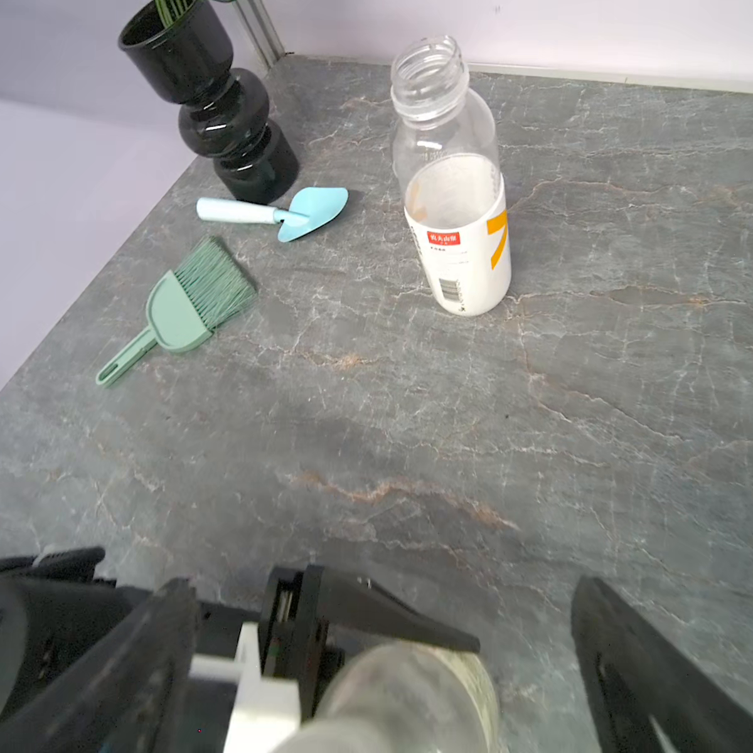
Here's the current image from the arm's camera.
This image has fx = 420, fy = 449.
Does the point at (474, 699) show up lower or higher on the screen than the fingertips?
lower
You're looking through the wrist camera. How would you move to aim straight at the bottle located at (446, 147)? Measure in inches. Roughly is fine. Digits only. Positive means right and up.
1, 3
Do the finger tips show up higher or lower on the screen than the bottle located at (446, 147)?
lower
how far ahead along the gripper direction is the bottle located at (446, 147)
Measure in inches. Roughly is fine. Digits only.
8
